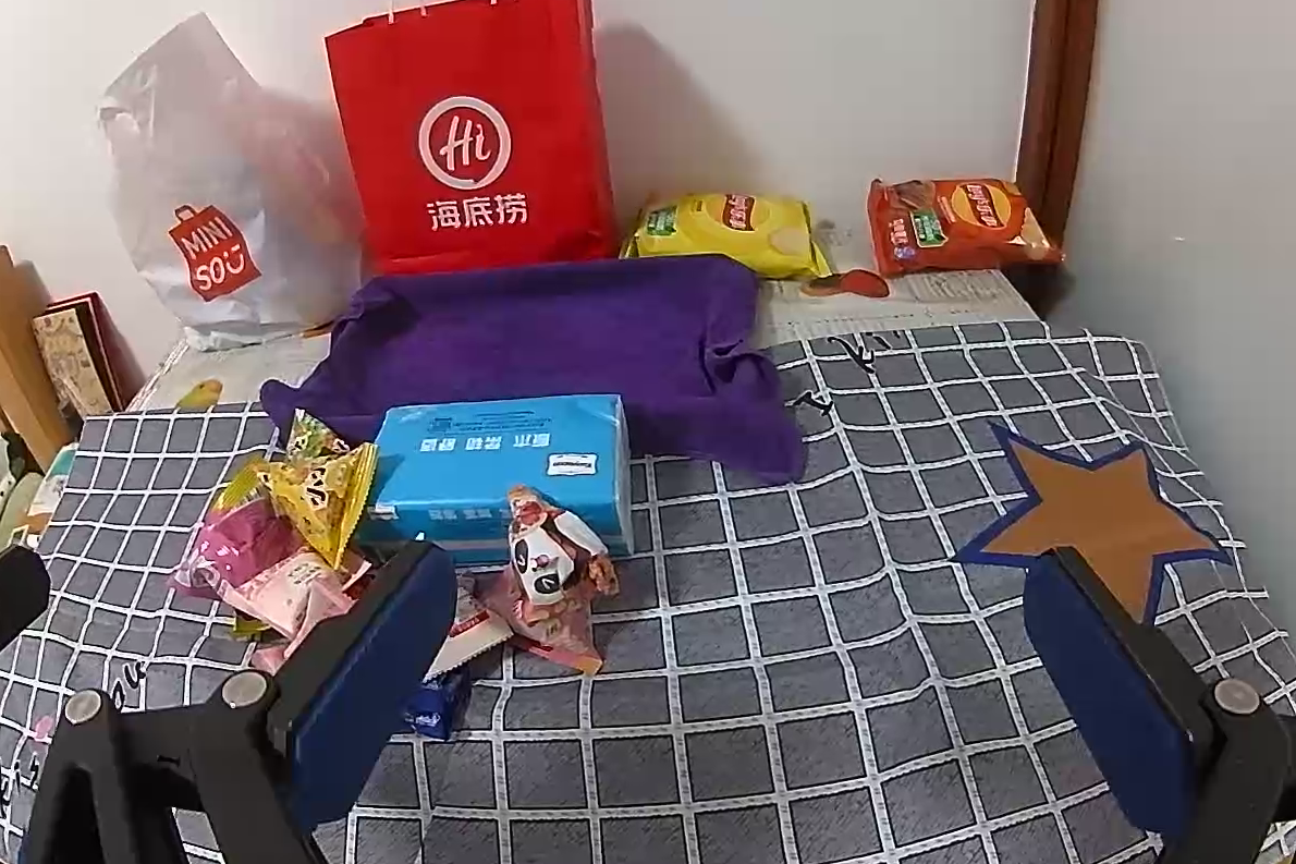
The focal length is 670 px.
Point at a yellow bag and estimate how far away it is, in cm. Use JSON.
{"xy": [767, 232], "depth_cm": 62.1}
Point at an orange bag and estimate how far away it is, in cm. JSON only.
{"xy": [966, 222], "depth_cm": 63.6}
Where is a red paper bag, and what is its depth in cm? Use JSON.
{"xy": [469, 105], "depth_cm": 49.4}
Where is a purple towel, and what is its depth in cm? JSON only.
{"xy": [658, 336], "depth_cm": 53.5}
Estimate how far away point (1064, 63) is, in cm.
61.2
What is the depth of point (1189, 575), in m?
0.323
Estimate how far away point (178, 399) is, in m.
0.473
